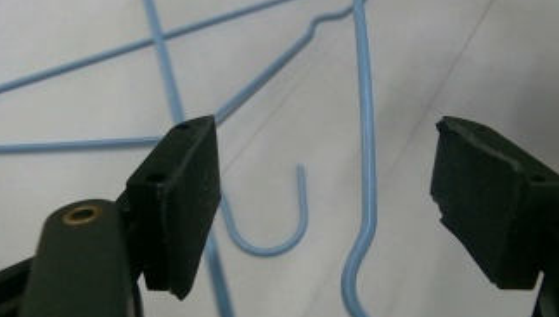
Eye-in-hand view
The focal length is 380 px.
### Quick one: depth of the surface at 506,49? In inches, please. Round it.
12 inches

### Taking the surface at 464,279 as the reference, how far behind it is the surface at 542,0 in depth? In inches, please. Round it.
5 inches

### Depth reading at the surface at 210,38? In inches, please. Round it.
12 inches

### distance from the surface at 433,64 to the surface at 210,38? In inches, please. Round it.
7 inches

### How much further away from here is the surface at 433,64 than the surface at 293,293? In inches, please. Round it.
3 inches

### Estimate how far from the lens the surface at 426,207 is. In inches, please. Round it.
9 inches

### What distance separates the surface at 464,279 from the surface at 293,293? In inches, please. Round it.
4 inches

